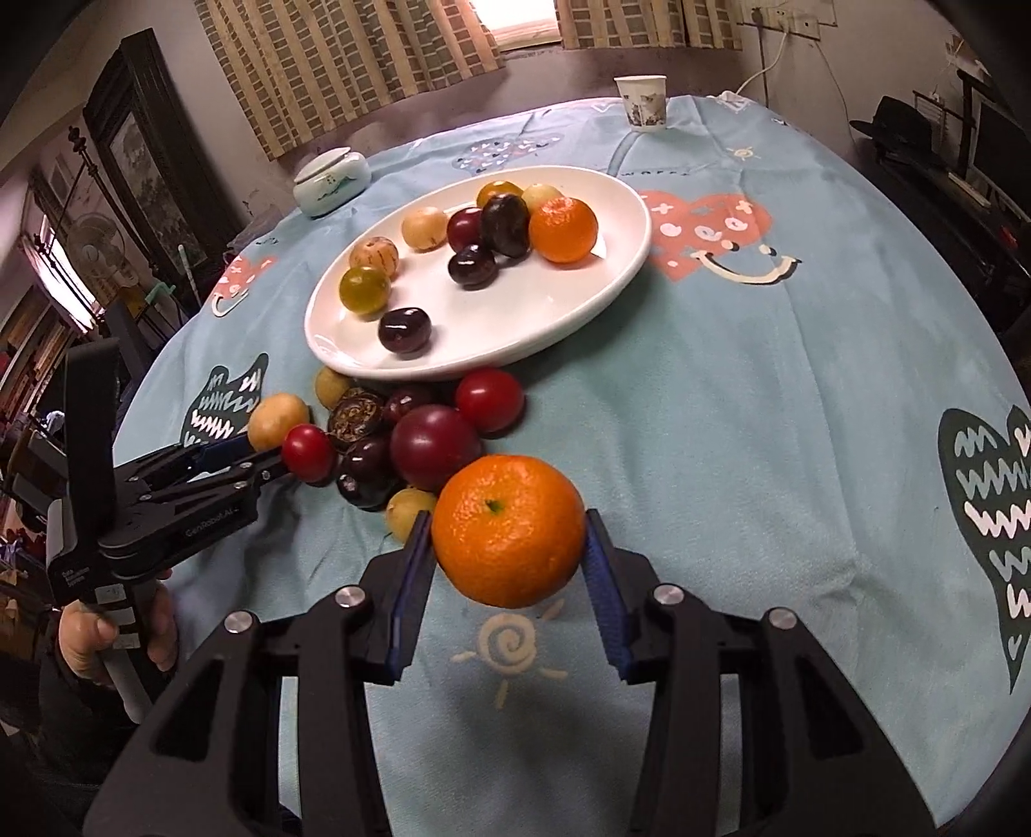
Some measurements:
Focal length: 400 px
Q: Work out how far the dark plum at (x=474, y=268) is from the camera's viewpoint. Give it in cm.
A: Maybe 24.9cm.
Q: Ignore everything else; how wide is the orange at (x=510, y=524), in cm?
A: Roughly 4.1cm.
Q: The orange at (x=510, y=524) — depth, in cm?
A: Approximately 9.6cm.
